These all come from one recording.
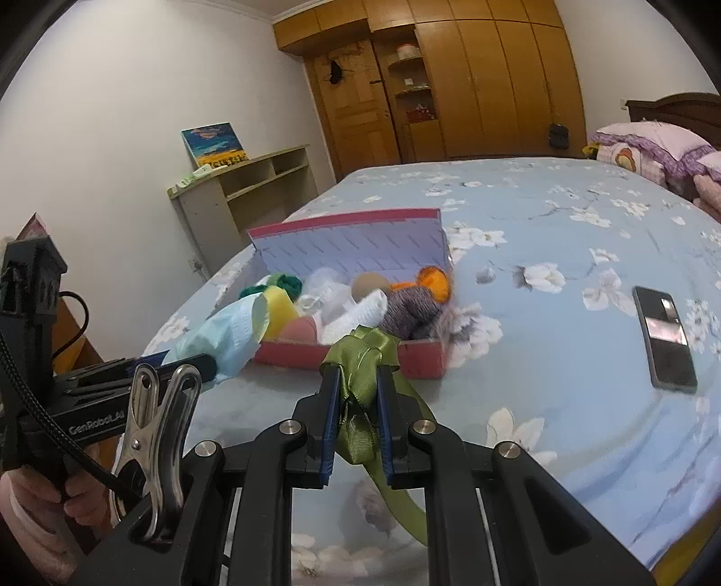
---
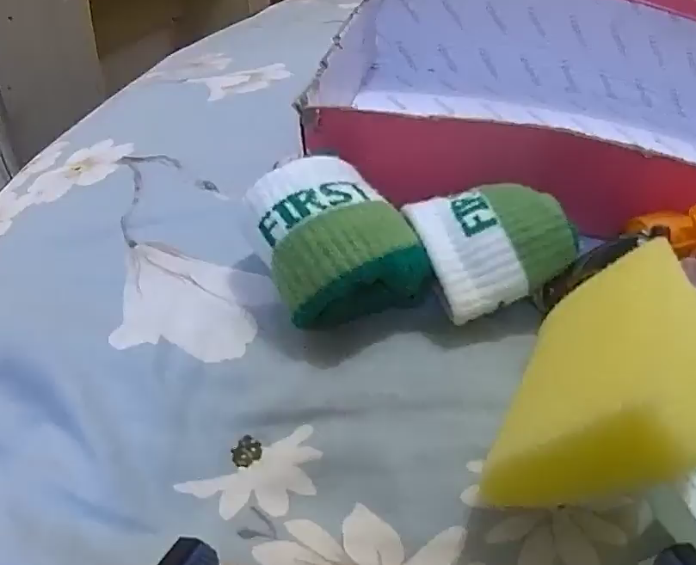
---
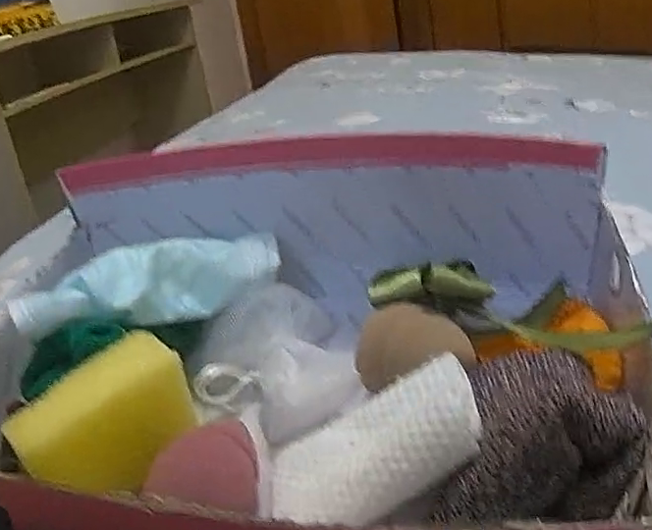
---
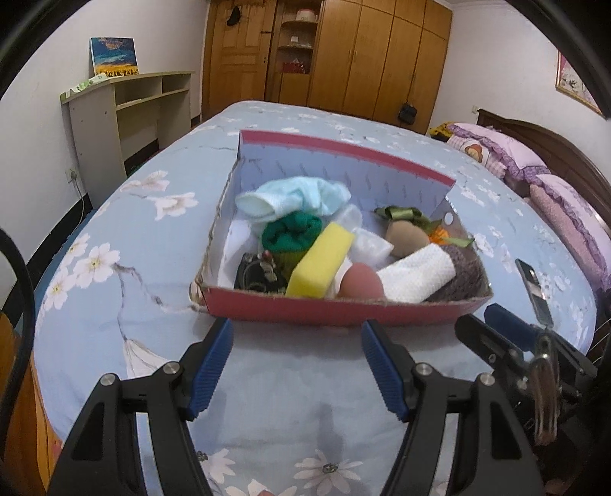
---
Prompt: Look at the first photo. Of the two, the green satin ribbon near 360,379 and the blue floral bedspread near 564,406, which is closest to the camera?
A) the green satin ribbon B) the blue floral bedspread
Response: A) the green satin ribbon

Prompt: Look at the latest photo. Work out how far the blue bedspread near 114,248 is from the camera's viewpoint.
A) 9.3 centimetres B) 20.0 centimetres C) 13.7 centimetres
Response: B) 20.0 centimetres

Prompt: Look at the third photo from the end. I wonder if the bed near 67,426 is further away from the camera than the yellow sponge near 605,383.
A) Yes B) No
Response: A) Yes

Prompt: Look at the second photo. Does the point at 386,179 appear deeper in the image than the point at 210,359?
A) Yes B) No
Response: A) Yes

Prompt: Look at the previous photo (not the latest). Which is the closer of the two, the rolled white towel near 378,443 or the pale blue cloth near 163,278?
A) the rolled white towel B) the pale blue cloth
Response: A) the rolled white towel

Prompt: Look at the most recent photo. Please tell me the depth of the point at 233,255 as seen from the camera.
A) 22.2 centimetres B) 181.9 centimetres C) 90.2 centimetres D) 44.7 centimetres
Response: A) 22.2 centimetres

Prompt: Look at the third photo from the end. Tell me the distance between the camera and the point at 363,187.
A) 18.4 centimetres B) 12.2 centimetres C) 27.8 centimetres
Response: A) 18.4 centimetres

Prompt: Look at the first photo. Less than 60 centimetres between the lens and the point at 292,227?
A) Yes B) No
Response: A) Yes

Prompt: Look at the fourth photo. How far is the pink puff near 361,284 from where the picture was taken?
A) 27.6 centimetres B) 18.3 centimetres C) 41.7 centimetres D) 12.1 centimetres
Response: B) 18.3 centimetres

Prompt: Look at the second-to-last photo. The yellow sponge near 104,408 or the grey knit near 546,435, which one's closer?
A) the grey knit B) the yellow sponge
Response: A) the grey knit

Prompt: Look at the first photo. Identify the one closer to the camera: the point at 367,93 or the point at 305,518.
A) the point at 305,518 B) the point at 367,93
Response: A) the point at 305,518

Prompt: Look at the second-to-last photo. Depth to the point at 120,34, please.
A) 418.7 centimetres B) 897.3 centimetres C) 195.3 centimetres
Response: C) 195.3 centimetres

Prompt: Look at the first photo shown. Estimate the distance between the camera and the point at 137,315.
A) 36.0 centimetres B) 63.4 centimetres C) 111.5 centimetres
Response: C) 111.5 centimetres

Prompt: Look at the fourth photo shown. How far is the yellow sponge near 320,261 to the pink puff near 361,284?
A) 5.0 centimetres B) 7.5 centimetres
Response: A) 5.0 centimetres

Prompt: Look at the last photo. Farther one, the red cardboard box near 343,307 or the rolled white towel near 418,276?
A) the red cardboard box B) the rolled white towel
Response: B) the rolled white towel

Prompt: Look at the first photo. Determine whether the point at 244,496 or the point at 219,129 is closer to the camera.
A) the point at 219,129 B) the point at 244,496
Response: B) the point at 244,496

